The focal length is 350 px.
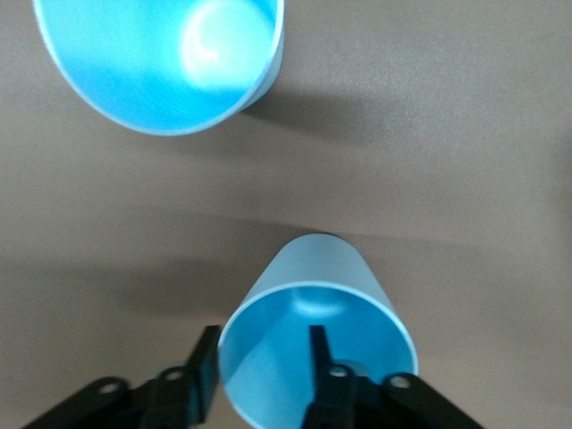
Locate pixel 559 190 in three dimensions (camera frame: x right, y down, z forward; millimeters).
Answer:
(144, -13, 181)

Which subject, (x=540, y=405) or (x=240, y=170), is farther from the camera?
(x=540, y=405)

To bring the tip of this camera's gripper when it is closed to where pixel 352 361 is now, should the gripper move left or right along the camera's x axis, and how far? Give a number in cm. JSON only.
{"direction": "right", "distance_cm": 4.0}

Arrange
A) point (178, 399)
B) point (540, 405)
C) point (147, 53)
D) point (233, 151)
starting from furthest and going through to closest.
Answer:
point (540, 405), point (233, 151), point (147, 53), point (178, 399)

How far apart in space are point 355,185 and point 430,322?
0.322ft

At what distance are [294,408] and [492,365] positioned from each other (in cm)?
14.4

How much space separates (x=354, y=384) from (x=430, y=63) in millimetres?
151

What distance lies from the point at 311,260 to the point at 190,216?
90mm

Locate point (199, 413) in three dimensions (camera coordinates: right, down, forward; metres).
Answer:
(-0.032, 0.071, 0.123)

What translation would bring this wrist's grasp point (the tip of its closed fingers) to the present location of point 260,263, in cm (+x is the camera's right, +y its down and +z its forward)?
(-0.6, -3.1, 4.7)

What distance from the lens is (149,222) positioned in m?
0.211

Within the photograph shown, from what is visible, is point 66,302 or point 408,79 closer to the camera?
point 408,79

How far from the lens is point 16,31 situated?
0.186m

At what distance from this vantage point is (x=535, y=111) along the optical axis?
0.561 ft

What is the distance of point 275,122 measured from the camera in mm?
186

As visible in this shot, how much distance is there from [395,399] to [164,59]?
17.1 cm

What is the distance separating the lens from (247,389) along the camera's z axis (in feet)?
0.472

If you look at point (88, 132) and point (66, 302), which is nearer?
point (88, 132)

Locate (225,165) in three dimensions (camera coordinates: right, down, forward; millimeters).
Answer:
(-35, -28, 196)

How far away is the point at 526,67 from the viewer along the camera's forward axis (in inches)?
6.53

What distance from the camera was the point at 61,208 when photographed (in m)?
0.214

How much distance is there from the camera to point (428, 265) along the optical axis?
7.90 inches

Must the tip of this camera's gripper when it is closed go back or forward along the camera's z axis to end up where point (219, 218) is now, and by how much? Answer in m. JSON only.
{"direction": "forward", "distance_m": 0.042}

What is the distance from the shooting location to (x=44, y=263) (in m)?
0.227

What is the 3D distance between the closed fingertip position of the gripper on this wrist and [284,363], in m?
0.016

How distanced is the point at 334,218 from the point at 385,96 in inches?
2.78

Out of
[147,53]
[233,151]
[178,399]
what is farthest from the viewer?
[233,151]
